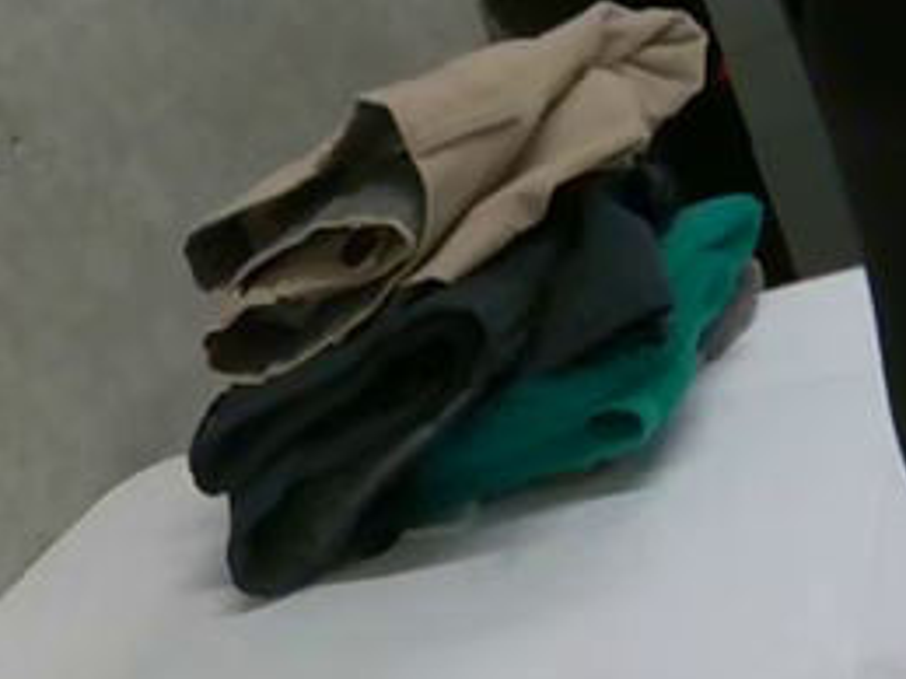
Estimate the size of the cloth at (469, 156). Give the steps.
Physical span ≈ 26.1 cm
Endpoints: (216, 292), (700, 34)
Span in pixels = sqrt((700 - 216)^2 + (292 - 34)^2) = 548 px
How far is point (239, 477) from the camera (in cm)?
63.8
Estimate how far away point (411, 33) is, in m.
1.53
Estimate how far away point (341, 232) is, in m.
0.61
